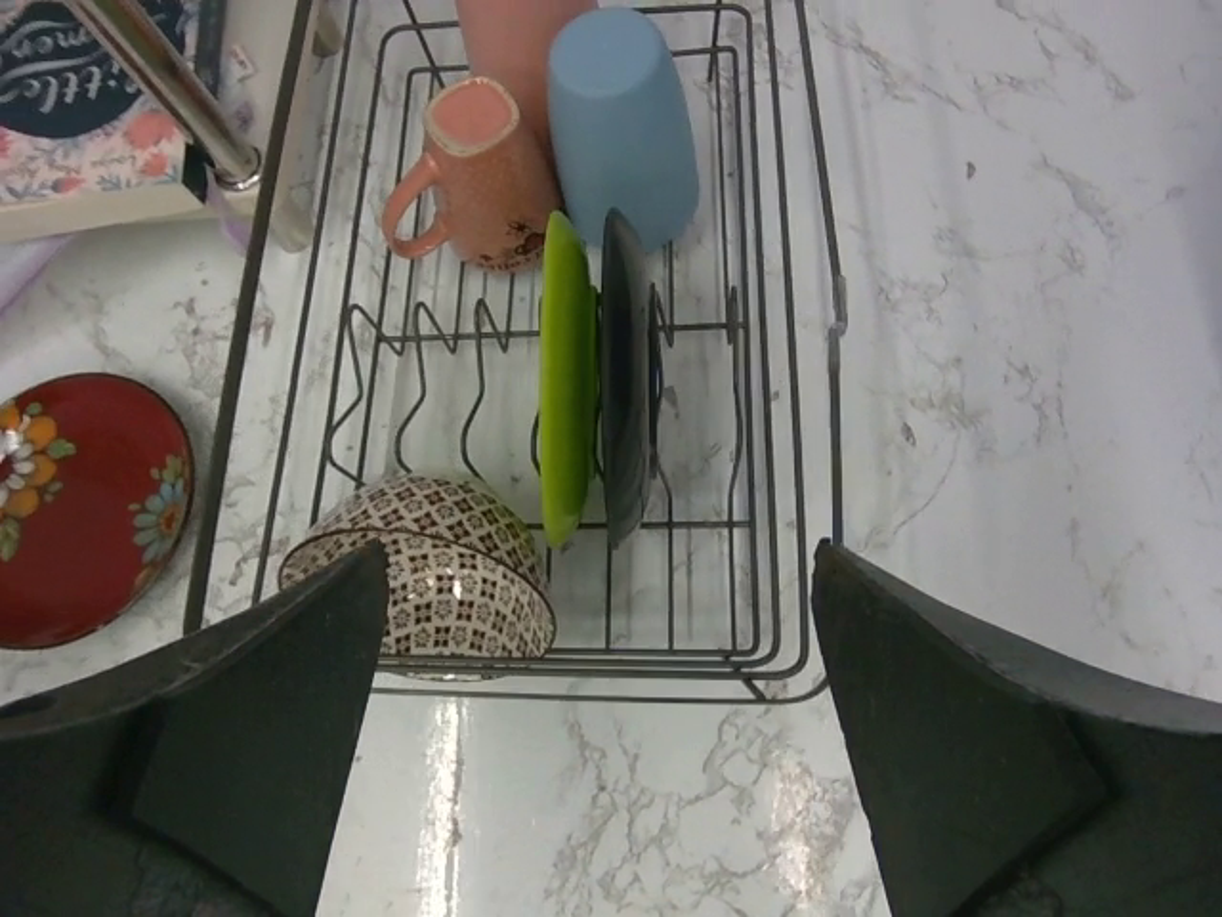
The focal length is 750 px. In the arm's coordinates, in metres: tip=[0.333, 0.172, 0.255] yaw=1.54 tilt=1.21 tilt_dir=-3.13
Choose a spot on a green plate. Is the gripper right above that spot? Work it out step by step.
Green plate: at (566, 362)
Where the gripper would land: (659, 659)
Gap right in the image ≈ -0.024 m
Gap up in the image ≈ 0.094 m
Image right, in the arm's axes = (cos(yaw), sin(yaw)) = (cos(1.54), sin(1.54)) = (0.031, 1.000)
Image up, in the arm's axes = (-sin(yaw), cos(yaw)) = (-1.000, 0.031)
Move = gap right × image right + gap up × image up = -0.024 × (0.031, 1.000) + 0.094 × (-1.000, 0.031) = (-0.095, -0.021) m
Target = tip + move = (0.333, 0.172) + (-0.095, -0.021) = (0.238, 0.151) m
Length of the move = √((-0.095)² + (-0.021)²) = 0.097 m
Lined up (within 0.02 m)? 0.097 ≥ 0.02, so no
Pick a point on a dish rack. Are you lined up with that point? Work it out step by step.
Dish rack: at (413, 373)
Where the gripper would land: (659, 659)
Gap right in the image ≈ -0.139 m
Gap up in the image ≈ 0.164 m
Image right, in the arm's axes = (cos(yaw), sin(yaw)) = (cos(1.54), sin(1.54)) = (0.031, 1.000)
Image up, in the arm's axes = (-sin(yaw), cos(yaw)) = (-1.000, 0.031)
Move = gap right × image right + gap up × image up = -0.139 × (0.031, 1.000) + 0.164 × (-1.000, 0.031) = (-0.168, -0.134) m
Target = tip + move = (0.333, 0.172) + (-0.168, -0.134) = (0.165, 0.038) m
Length of the move = √((-0.168)² + (-0.134)²) = 0.215 m
Lined up (within 0.02 m)? 0.215 ≥ 0.02, so no
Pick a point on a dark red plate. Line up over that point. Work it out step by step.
Dark red plate: at (96, 449)
Where the gripper would land: (659, 659)
Gap right in the image ≈ -0.328 m
Gap up in the image ≈ 0.123 m
Image right, in the arm's axes = (cos(yaw), sin(yaw)) = (cos(1.54), sin(1.54)) = (0.031, 1.000)
Image up, in the arm's axes = (-sin(yaw), cos(yaw)) = (-1.000, 0.031)
Move = gap right × image right + gap up × image up = -0.328 × (0.031, 1.000) + 0.123 × (-1.000, 0.031) = (-0.133, -0.324) m
Target = tip + move = (0.333, 0.172) + (-0.133, -0.324) = (0.200, -0.152) m
Length of the move = √((-0.133)² + (-0.324)²) = 0.350 m
Lined up to begin with (within 0.02 m)? 0.350 ≥ 0.02, so no
